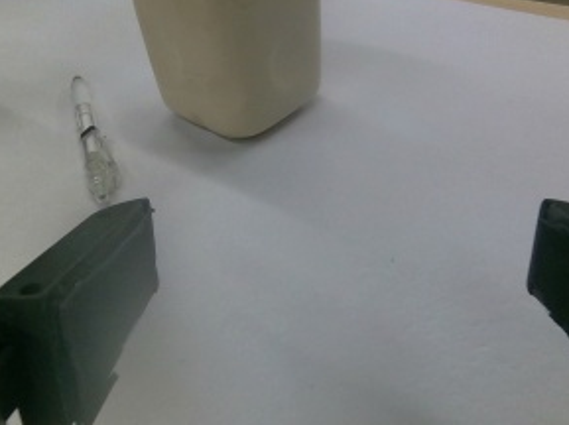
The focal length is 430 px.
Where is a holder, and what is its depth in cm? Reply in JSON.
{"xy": [225, 42], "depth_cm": 19.7}
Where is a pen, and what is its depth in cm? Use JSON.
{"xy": [93, 150], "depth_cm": 23.0}
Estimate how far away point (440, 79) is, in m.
0.287
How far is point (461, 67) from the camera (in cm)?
29.8
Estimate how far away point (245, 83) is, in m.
0.213
